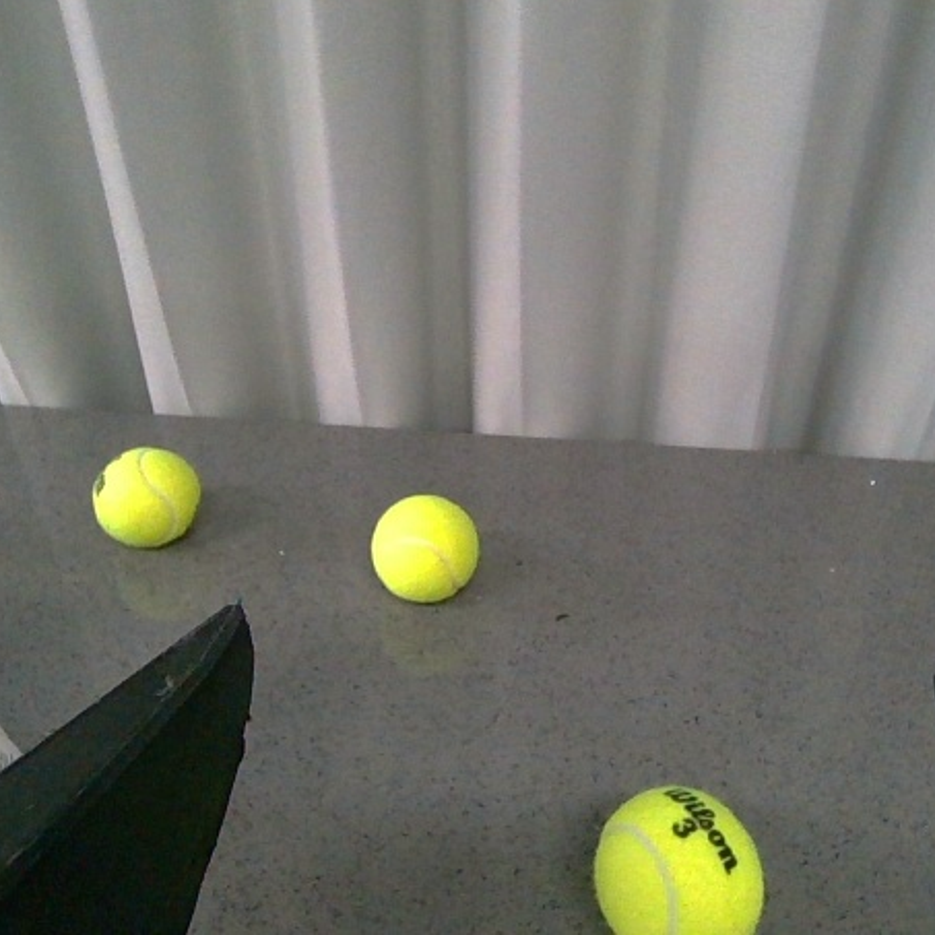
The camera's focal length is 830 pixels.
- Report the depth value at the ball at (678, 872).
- 31.0 cm
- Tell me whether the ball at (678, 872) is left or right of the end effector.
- right
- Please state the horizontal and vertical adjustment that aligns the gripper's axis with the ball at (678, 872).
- right 5.3 cm, down 22.4 cm
